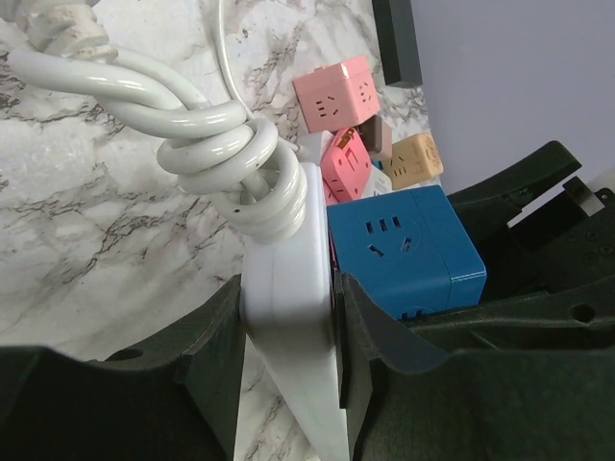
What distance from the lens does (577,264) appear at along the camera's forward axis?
192 mm

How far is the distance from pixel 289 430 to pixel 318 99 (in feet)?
1.028

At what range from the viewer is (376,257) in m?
0.166

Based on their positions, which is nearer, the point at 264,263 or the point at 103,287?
the point at 264,263

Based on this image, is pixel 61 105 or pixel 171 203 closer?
pixel 61 105

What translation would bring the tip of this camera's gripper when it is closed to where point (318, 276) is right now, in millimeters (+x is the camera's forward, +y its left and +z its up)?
(-24, -9, 5)

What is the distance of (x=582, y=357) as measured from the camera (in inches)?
1.37

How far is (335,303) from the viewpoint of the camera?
4.97 inches

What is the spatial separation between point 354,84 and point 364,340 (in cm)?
31.8

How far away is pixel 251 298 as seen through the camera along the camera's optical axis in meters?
0.123

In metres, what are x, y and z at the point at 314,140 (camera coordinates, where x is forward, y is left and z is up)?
(0.362, -0.004, 0.091)

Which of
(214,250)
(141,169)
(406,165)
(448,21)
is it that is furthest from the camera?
(448,21)

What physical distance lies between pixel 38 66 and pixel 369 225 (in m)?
0.135

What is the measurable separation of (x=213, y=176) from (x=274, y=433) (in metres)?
0.291

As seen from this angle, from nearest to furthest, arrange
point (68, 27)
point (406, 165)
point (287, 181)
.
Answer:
point (68, 27) < point (287, 181) < point (406, 165)

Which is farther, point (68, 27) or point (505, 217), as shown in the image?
point (505, 217)

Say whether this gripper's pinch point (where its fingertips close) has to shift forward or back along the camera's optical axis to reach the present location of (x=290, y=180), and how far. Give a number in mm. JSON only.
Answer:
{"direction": "back", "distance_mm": 32}

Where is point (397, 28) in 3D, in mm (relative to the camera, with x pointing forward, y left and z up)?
(545, -126, 302)

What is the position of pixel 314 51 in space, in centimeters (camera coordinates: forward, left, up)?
(41.1, -0.4, 20.1)

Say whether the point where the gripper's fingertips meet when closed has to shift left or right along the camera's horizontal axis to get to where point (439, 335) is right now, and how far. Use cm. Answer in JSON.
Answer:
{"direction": "right", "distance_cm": 6.4}

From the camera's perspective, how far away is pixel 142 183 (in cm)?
24.0

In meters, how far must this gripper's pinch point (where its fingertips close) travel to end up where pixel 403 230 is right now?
0.058

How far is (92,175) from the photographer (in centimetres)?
21.5

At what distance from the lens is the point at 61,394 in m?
0.038

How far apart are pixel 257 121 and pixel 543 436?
10.2 cm

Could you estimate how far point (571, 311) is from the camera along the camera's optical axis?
0.532 feet

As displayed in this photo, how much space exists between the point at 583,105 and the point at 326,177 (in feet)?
1.716
